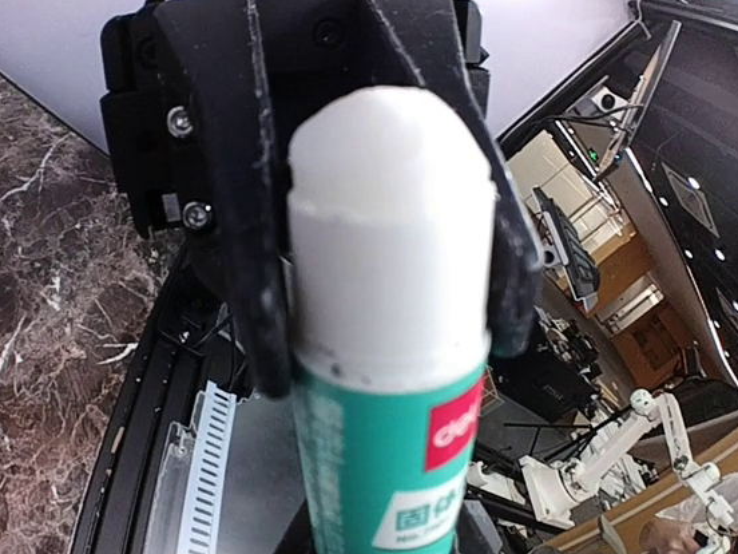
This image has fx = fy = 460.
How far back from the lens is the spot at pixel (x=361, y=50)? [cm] 9.5 centimetres
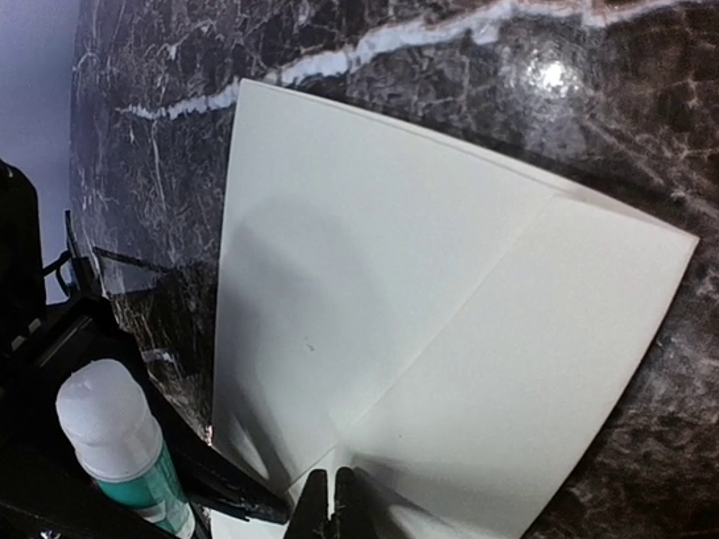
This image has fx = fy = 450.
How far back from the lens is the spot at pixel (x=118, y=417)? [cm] 8.1 centimetres
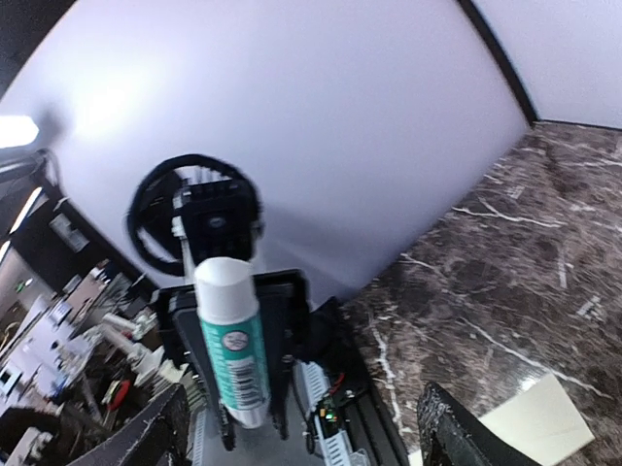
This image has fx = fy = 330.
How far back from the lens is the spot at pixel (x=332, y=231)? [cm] 73.6 centimetres
